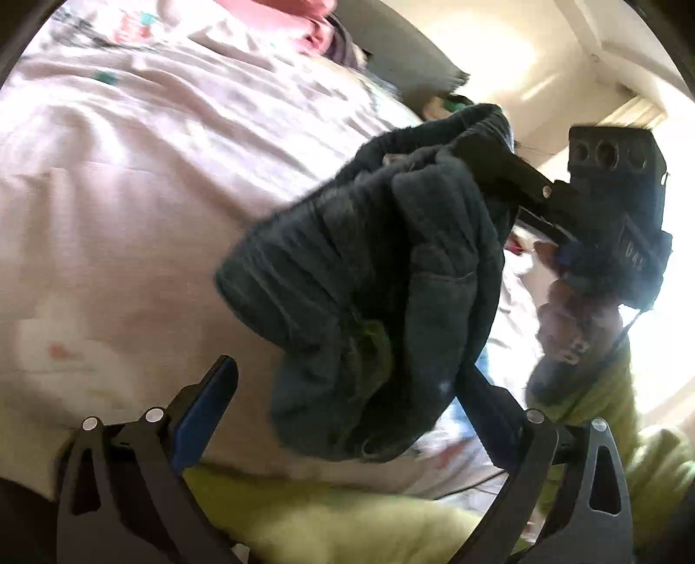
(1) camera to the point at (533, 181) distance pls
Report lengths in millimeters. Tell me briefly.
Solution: Close to 80 mm.
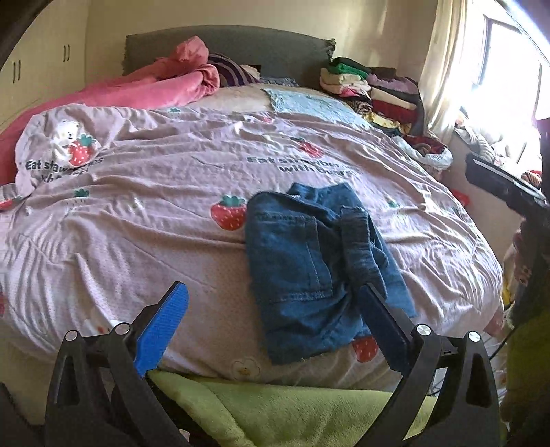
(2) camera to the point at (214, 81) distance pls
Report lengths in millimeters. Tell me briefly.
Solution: Close to 919 mm.
